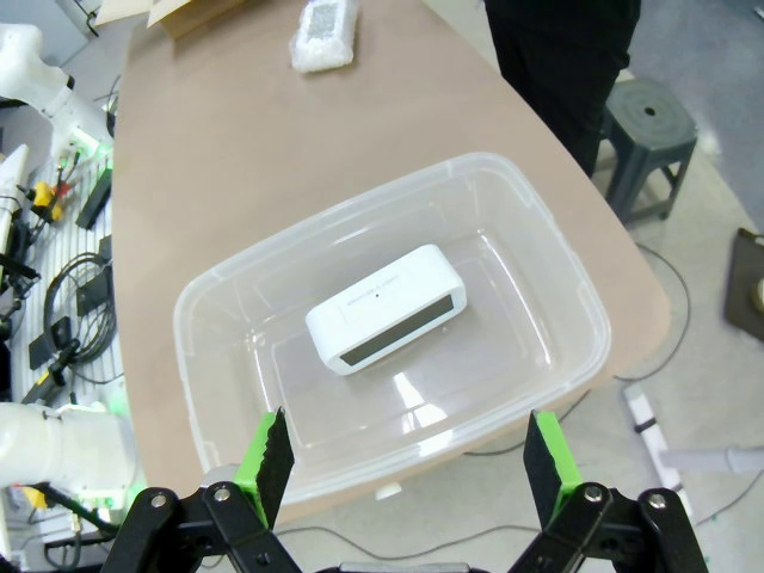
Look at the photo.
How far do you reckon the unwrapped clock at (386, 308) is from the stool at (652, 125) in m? 1.079
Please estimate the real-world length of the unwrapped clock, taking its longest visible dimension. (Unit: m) 0.132
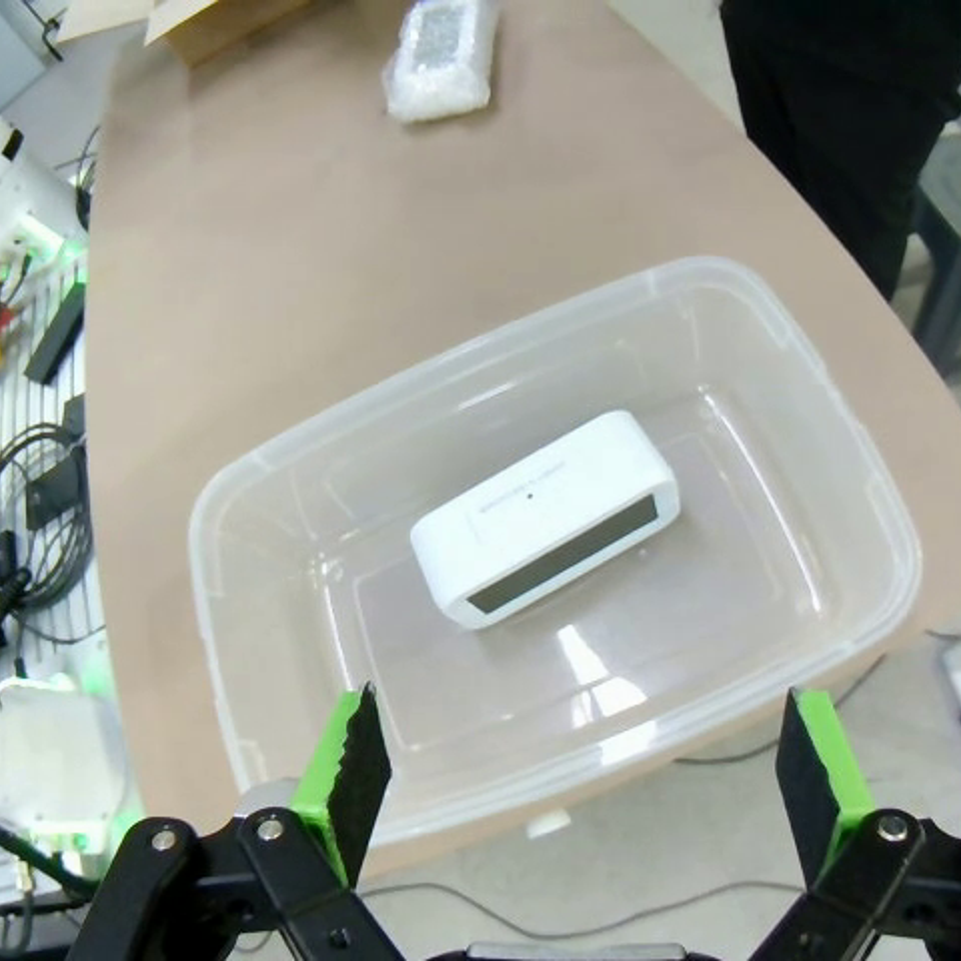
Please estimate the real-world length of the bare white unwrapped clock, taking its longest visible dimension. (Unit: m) 0.133
